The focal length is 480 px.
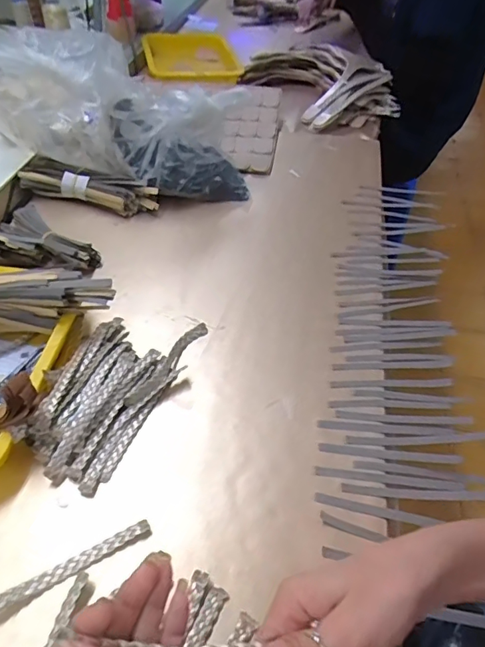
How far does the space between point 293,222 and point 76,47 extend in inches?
15.13

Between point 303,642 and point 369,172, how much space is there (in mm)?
717

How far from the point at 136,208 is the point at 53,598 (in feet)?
1.633

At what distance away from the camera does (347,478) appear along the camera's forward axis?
1.451 feet

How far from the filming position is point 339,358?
53.8 cm

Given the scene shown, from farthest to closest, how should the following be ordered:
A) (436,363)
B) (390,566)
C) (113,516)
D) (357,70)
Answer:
1. (357,70)
2. (436,363)
3. (113,516)
4. (390,566)

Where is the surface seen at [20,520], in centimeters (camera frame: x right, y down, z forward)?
(-18.8, 16.7, 40.8)

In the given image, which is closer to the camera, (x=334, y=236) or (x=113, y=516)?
(x=113, y=516)

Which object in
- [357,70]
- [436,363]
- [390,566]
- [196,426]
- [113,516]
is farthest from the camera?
[357,70]

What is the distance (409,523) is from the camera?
0.414 m

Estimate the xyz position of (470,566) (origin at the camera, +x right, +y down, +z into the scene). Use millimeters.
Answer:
(137, 146, 289)

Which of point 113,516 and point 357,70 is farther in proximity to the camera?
point 357,70

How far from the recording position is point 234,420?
18.98 inches

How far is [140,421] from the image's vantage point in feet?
1.560

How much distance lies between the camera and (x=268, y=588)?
38.0cm

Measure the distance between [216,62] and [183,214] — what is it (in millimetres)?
565

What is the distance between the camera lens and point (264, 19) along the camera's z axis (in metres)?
1.374

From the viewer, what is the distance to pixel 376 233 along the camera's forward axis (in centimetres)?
69.6

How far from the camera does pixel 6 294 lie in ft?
1.598

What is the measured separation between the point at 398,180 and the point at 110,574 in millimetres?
1206

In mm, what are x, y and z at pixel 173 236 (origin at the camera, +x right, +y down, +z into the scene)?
(-96, -119, 665)

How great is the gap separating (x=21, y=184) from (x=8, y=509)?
48.1 cm
